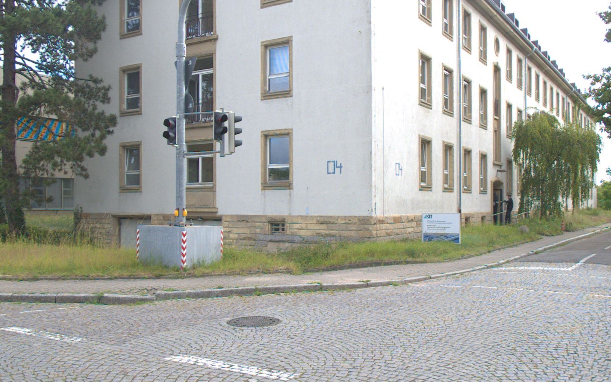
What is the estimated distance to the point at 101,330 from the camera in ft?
24.6

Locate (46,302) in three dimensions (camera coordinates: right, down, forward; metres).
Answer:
(-4.52, 1.86, 10.35)

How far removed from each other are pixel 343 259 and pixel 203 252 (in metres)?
6.08

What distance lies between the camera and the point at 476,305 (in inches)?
361

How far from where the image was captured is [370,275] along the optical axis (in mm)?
13838

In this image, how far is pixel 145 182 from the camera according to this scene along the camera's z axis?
90.4ft

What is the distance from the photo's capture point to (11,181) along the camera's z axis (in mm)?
26788

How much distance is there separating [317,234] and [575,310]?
14218 millimetres

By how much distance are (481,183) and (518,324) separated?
27005 millimetres

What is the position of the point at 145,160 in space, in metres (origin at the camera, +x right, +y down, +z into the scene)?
(-7.42, -1.36, 27.59)

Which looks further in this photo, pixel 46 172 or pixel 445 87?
pixel 445 87

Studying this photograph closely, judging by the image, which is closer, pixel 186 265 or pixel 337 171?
pixel 186 265

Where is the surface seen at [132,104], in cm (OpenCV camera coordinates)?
(-894, -422, 3071)

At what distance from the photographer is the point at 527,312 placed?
8.54 meters

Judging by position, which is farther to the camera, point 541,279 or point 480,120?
point 480,120

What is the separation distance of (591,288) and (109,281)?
9.52 meters

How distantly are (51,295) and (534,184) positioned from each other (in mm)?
32280

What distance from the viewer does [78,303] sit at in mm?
10866

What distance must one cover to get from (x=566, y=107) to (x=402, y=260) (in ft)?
154

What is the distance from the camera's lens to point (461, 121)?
97.9ft

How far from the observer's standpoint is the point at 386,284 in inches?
507

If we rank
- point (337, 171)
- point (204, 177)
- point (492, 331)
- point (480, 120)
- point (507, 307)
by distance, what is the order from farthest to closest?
point (480, 120) → point (204, 177) → point (337, 171) → point (507, 307) → point (492, 331)

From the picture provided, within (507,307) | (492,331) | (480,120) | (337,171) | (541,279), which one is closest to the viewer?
(492,331)
